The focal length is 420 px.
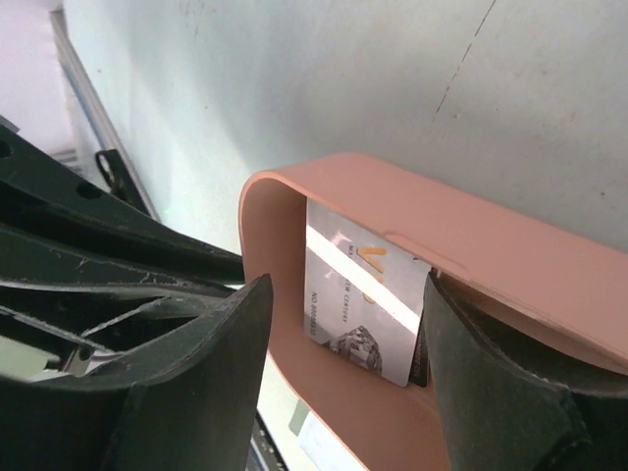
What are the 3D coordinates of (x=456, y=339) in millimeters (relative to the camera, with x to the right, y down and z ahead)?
(34, 25, 99)

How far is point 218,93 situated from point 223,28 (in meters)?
0.039

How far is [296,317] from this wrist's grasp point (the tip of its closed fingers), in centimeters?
5.7

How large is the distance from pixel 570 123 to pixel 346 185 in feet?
0.207

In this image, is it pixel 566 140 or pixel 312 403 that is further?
pixel 312 403

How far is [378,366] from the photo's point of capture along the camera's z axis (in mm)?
181

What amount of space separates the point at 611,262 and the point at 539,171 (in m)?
0.030

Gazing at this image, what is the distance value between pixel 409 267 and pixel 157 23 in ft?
0.836

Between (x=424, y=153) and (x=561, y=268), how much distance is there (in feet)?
0.204

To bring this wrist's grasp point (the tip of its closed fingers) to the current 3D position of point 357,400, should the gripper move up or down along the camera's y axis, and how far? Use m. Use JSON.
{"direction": "down", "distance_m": 0.054}

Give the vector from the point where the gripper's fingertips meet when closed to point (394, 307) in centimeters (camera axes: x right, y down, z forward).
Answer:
(2.0, 1.1, 1.2)

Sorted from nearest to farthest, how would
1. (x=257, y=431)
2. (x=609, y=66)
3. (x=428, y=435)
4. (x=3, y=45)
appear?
(x=609, y=66), (x=428, y=435), (x=257, y=431), (x=3, y=45)

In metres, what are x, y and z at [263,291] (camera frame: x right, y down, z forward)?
(-0.015, 0.017, 0.132)

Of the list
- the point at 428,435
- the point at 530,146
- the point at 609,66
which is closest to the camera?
the point at 609,66

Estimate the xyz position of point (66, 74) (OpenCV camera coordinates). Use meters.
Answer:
(-0.338, -0.222, 0.608)

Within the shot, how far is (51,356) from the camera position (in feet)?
0.665

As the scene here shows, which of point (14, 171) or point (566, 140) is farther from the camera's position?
point (14, 171)

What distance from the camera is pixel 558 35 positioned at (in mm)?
94

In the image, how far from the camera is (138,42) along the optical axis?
33.8 centimetres

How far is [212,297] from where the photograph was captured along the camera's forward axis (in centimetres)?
18.0

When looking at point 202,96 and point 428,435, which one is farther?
point 202,96

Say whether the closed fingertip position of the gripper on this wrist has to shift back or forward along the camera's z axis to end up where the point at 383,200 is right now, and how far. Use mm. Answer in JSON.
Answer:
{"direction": "back", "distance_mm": 26}

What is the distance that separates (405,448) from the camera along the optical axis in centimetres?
16.8

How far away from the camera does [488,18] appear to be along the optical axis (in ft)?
0.351

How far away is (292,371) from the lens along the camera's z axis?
0.192 metres

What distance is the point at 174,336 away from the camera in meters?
0.095
